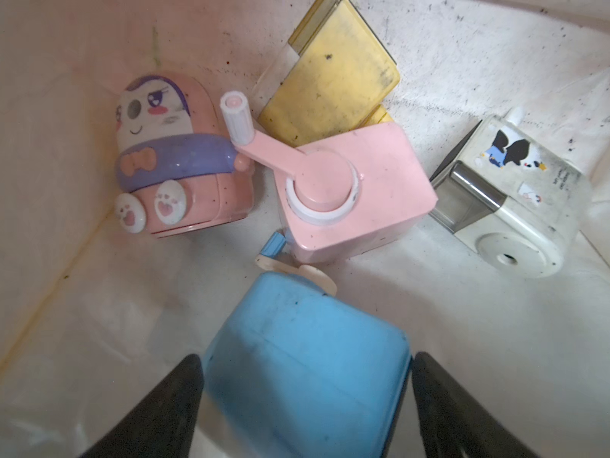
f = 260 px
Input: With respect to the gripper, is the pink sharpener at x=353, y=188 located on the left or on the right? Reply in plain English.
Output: Relative to my fingers, the pink sharpener at x=353, y=188 is on my right.
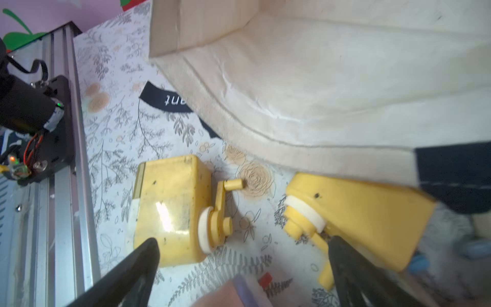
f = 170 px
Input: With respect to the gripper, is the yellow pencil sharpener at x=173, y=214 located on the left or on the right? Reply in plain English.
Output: Relative to my fingers, the yellow pencil sharpener at x=173, y=214 is on my left.
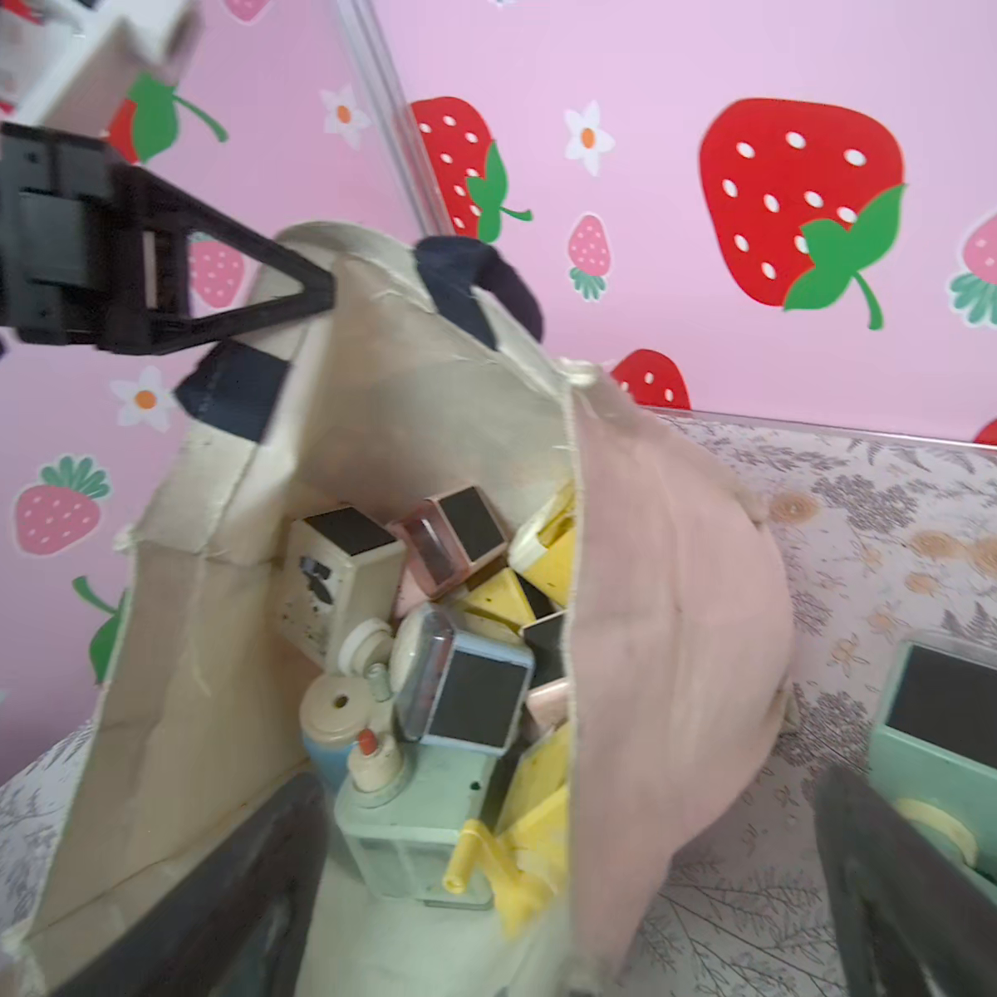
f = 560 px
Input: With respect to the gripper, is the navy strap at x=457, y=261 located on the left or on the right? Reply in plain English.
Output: Relative to my fingers, the navy strap at x=457, y=261 is on my left.
